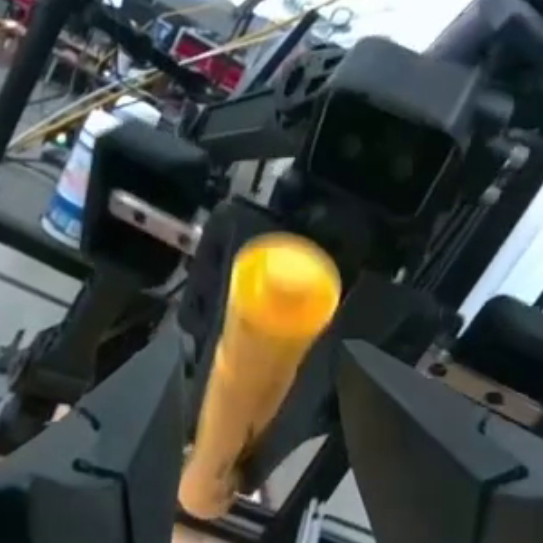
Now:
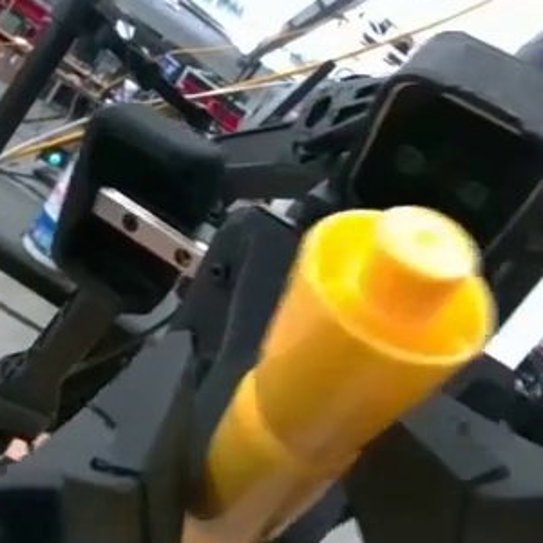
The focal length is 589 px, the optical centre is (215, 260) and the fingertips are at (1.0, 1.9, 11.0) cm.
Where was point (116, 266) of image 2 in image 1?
[132, 250]
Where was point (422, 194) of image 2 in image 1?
[364, 170]
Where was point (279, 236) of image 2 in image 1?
[254, 221]
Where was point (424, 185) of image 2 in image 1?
[364, 164]
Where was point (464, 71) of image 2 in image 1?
[374, 79]
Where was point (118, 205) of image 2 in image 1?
[128, 205]
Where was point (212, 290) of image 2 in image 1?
[208, 270]
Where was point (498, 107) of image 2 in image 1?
[402, 106]
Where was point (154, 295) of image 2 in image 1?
[166, 269]
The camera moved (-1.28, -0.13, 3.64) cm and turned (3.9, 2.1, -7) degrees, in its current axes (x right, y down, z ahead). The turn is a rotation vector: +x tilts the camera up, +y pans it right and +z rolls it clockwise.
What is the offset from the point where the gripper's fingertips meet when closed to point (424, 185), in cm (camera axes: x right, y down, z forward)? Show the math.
Same point in image 1: (364, 164)
Lens distortion: small
With the camera's turn undone = (364, 164) rotated by (-3.9, -2.1, 7) degrees = (348, 223)
Shift in x = 348 - 424 = -76 px
Pixels from centre = 348 - 215 = 133 px
Depth = (focal length * move right - pixels from centre * move ahead) / shift = (589 * (-1.28) - 133 * 3.64) / (-76) = (-753.92 - 484.12) / (-76) = -1238.04 / (-76) = 16.3 cm
Right of the camera = (x - centre x) * depth / focal length = (424 - 215) * 16.3 / 589 = 5.8 cm
Down from the camera = (y - centre y) * depth / focal length = (185 - 260) * 16.3 / 589 = -2.1 cm
From the fingertips = (right, down, depth) - fingertips = (5.8, -2.1, 16.3) - (1.0, 1.9, 11.0) = (4.8, -4.0, 5.3) cm
Would closing now pinch that exact spot? no
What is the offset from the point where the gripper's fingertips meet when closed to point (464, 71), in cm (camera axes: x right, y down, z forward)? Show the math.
Same point in image 1: (374, 79)
Lens distortion: small
With the camera's turn undone = (374, 79) rotated by (-3.9, -2.1, 7) degrees = (366, 142)
Shift in x = 366 - 464 = -98 px
Pixels from centre = 366 - 215 = 151 px
Depth = (focal length * move right - pixels from centre * move ahead) / shift = (589 * (-1.28) - 151 * 3.64) / (-98) = (-753.92 - 549.64) / (-98) = -1303.56 / (-98) = 13.3 cm
Right of the camera = (x - centre x) * depth / focal length = (464 - 215) * 13.3 / 589 = 5.6 cm
Down from the camera = (y - centre y) * depth / focal length = (71 - 260) * 13.3 / 589 = -4.3 cm
From the fingertips = (right, down, depth) - fingertips = (5.6, -4.3, 13.3) - (1.0, 1.9, 11.0) = (4.6, -6.2, 2.3) cm
Would closing now pinch that exact spot? no
